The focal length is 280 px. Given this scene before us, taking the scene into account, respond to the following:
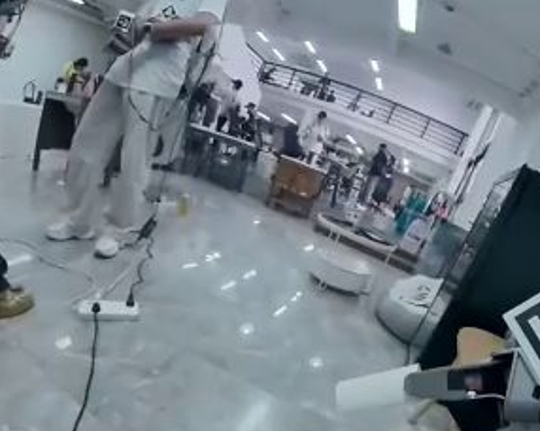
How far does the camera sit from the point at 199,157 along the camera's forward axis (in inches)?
199.00

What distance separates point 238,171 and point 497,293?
4.415 m

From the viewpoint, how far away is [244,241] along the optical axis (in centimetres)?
246.0

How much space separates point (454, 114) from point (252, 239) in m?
3.880

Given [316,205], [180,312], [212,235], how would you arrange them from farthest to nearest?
[316,205] > [212,235] > [180,312]

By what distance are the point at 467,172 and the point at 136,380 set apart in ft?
15.478

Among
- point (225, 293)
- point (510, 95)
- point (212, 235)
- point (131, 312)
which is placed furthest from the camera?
point (510, 95)

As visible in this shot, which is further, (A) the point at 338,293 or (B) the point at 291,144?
(B) the point at 291,144

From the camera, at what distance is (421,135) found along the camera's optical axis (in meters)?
4.306

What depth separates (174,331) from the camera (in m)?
1.094

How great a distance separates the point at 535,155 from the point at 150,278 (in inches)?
134.71

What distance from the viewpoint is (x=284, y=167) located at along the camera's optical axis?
14.045 ft

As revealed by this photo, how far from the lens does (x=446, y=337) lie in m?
0.888

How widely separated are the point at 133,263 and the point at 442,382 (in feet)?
5.326

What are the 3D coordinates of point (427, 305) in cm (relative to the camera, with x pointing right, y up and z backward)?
(95.7, -53.3, -151.9)

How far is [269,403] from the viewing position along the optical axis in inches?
32.13

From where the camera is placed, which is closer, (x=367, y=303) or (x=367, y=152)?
(x=367, y=303)

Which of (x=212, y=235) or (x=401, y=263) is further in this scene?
(x=401, y=263)

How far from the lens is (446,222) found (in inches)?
102.43

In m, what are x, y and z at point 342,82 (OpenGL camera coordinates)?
(1.082, 2.295, -4.813)

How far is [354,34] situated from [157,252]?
3870 mm

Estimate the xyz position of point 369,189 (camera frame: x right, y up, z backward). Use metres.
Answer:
(1.558, 0.463, -4.556)

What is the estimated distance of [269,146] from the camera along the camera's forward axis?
16.540 feet
